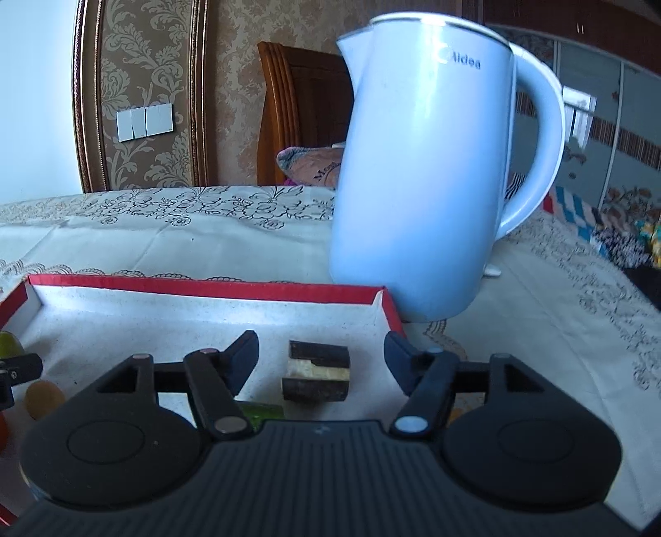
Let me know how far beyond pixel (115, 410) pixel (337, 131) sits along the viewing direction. It's 43.7 in farther away.
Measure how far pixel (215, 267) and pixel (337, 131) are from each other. Somewhere around 41.0 in.
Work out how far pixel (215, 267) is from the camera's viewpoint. Maybe 11.0 in.
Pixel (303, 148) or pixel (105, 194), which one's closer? Pixel (105, 194) is nearer the lens.
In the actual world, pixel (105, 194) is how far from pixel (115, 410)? Approximately 21.3 in.
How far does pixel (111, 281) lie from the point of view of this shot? 7.7 in, roughly.
